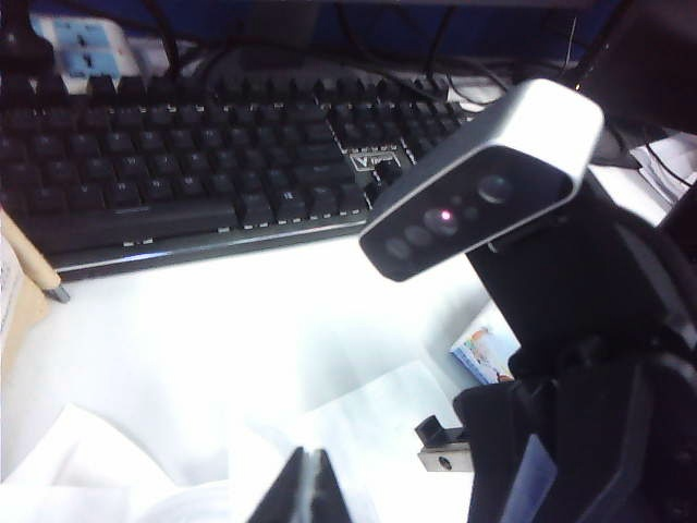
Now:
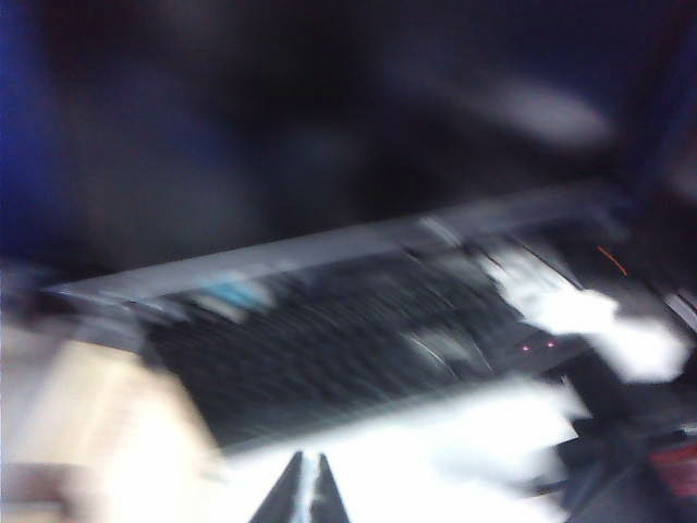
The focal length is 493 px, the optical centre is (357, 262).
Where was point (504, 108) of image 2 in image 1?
out of view
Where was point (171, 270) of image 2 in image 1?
out of view
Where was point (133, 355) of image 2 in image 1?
out of view
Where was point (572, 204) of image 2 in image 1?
out of view
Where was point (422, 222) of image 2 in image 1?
out of view
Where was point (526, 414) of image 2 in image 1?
hidden
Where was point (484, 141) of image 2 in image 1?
out of view
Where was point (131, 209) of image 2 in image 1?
out of view
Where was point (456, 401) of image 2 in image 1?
hidden
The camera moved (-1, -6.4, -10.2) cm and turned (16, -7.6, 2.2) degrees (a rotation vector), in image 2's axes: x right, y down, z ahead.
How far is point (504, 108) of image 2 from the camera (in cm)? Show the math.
In image 1: out of view, so can't triangulate
Estimated depth ≈ 41.7 cm
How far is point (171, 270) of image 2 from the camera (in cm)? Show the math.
In image 1: out of view, so can't triangulate
Estimated depth ≈ 33.0 cm
